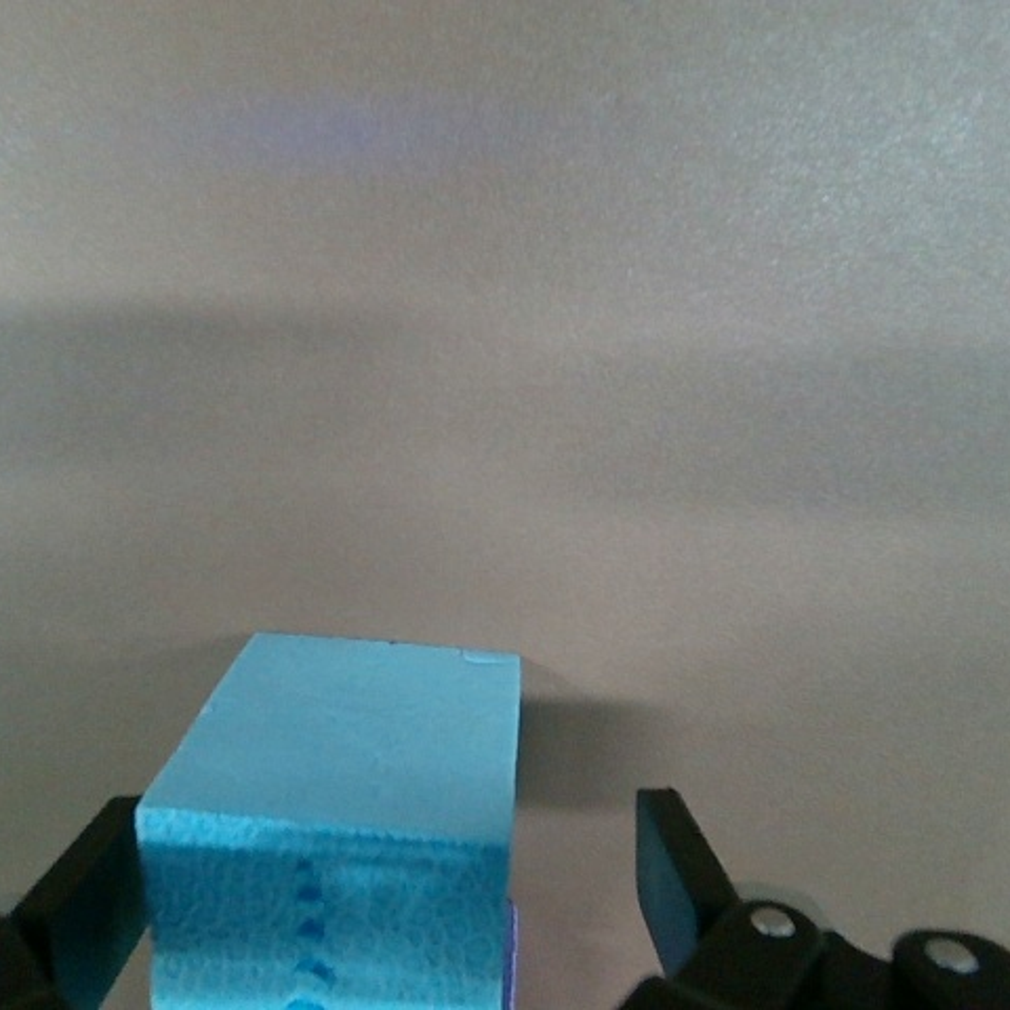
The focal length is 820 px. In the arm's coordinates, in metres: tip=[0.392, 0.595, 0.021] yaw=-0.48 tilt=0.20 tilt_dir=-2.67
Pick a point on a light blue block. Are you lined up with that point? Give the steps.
Light blue block: pixel (341, 825)
Going straight down, the gripper lands at: (399, 804)
Gap right in the image ≈ -0.001 m
Gap up in the image ≈ 0.024 m (measured parallel to the ground, though from here the point appears below the landing spot)
Image right, in the arm's axes = (cos(yaw), sin(yaw)) = (cos(-0.48), sin(-0.48)) = (0.887, -0.462)
Image up, in the arm's axes = (-sin(yaw), cos(yaw)) = (0.462, 0.887)
Move = gap right × image right + gap up × image up = -0.001 × (0.887, -0.462) + 0.024 × (0.462, 0.887) = (0.010, 0.022) m
New position = tip + move = (0.392, 0.595) + (0.010, 0.022) = (0.402, 0.617) m
Distance to move = √(0.010² + 0.022²) = 0.024 m
Lined up (within 0.02 m)? 0.024 ≥ 0.02, so no
